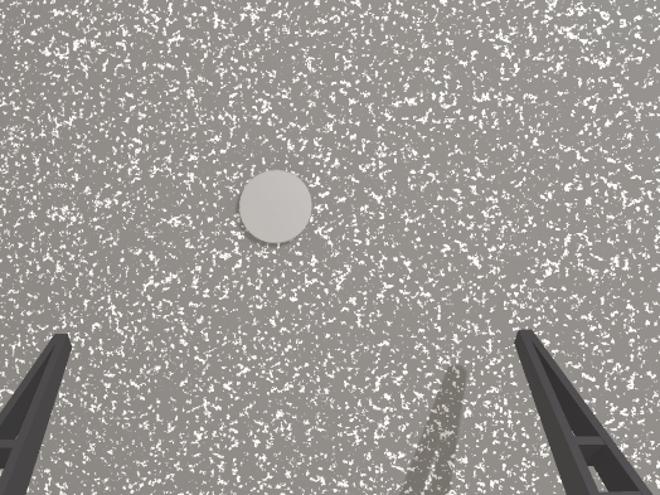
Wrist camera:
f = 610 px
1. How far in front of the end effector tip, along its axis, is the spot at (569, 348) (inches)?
0.3 in
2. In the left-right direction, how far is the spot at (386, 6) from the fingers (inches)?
right: 0.9 in
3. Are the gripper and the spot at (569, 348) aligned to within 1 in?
no
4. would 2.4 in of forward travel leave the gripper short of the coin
no
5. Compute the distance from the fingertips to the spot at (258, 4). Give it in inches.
3.4 in
